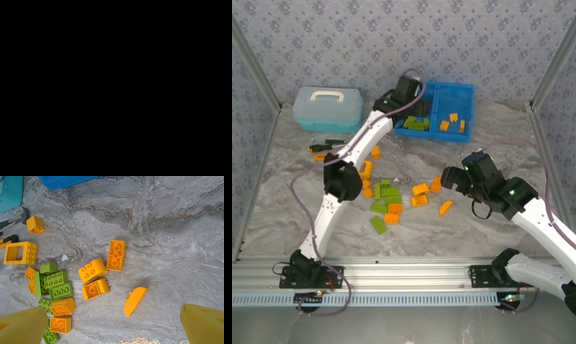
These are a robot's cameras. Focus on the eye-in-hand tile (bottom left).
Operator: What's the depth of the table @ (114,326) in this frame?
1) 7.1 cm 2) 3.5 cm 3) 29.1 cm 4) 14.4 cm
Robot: 3
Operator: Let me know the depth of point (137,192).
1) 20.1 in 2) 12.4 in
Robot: 2
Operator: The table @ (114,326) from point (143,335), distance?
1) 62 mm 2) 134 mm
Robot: 1
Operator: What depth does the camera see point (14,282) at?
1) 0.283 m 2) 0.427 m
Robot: 2
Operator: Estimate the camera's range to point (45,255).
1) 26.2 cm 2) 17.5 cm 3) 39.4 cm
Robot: 3
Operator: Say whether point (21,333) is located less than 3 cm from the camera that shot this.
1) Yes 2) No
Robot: 2
